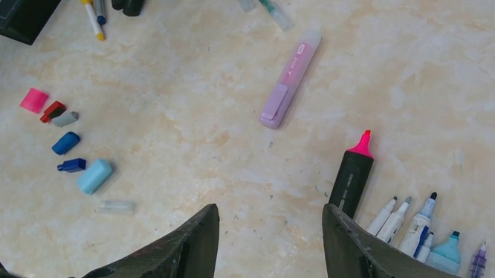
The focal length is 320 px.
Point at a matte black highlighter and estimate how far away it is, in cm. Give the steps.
Location: (357, 162)
Edges: (339, 167), (368, 176)
Apparent span = √((368 - 339)² + (176 - 167)²) = 30 px
Actual span ≈ 2.7 cm
Distance = focal length · actual span / apparent span = 320 · 2.7 / 30 = 28.8 cm
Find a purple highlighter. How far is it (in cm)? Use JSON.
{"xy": [280, 99], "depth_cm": 33.2}
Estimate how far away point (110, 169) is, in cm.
37.1
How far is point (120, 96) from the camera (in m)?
0.413
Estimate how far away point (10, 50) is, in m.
0.502
